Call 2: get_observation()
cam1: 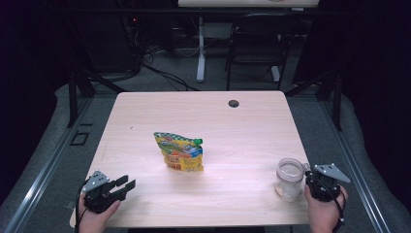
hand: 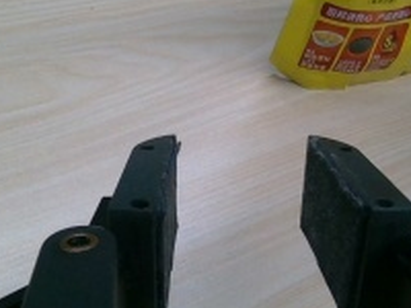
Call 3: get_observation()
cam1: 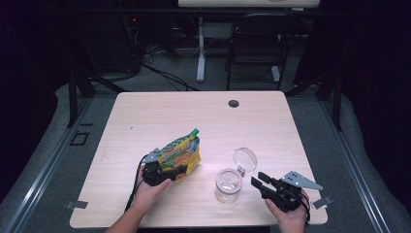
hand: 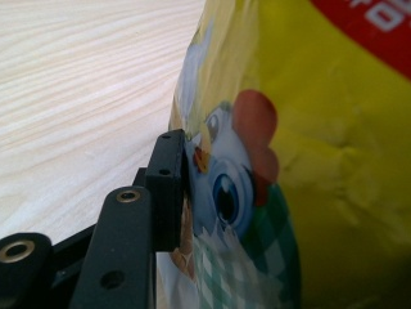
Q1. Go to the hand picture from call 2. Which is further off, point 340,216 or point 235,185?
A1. Point 235,185, it's more distant.

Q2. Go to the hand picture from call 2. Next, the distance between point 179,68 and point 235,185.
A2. Around 76 mm.

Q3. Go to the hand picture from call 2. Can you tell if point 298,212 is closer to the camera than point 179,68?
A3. yes

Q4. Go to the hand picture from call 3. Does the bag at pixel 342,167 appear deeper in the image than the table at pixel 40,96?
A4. no

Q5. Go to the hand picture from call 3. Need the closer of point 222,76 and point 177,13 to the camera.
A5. Looks like point 222,76.

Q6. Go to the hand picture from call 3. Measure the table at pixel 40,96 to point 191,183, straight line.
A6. Best guess: 141 mm.

